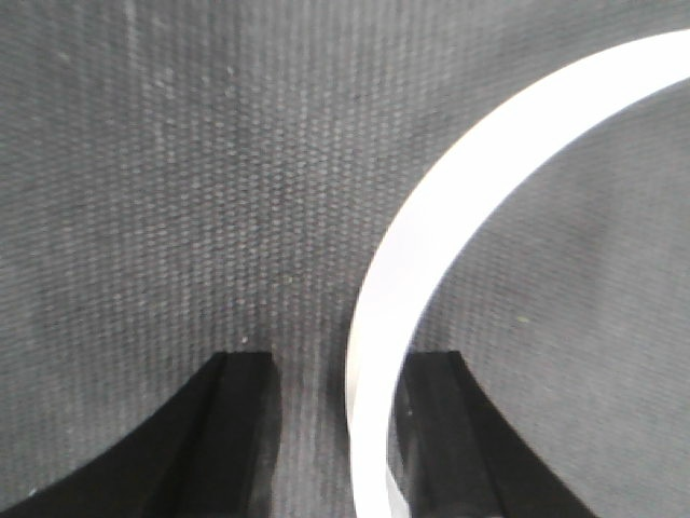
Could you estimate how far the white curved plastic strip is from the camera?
10.0 cm.
